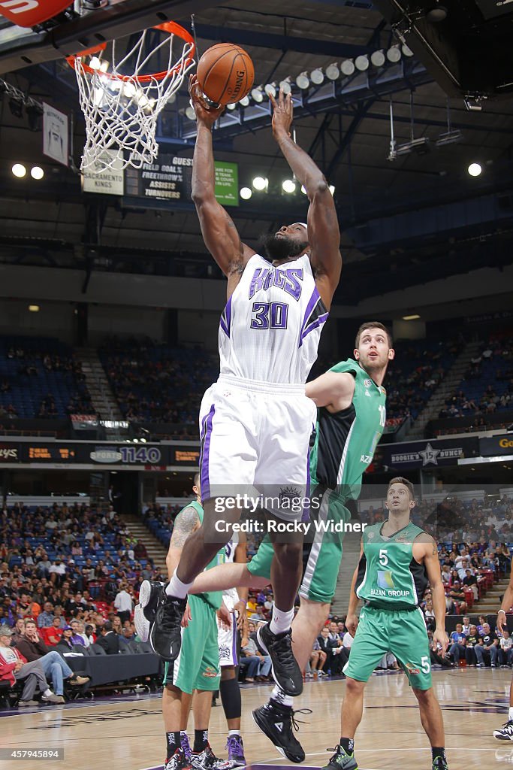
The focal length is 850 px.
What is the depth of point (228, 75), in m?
4.23
